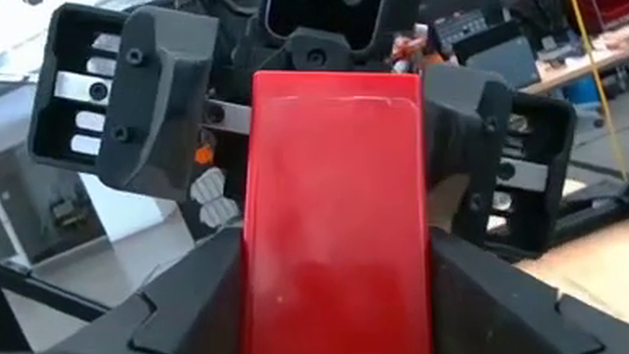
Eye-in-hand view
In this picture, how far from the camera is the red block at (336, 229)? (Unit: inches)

about 4 in

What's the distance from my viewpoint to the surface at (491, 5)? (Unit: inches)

about 151 in

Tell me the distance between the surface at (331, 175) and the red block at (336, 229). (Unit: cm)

about 1 cm

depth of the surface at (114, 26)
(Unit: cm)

about 17 cm

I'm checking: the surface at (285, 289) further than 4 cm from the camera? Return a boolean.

true

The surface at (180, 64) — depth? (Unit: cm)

about 15 cm

